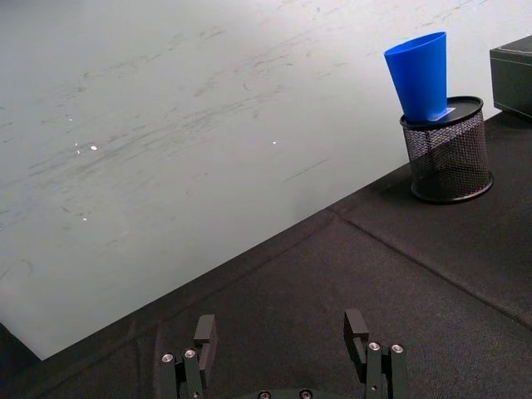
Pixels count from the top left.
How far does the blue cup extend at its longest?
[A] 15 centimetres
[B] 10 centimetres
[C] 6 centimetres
[B] 10 centimetres
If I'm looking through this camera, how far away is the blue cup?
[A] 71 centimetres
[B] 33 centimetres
[B] 33 centimetres
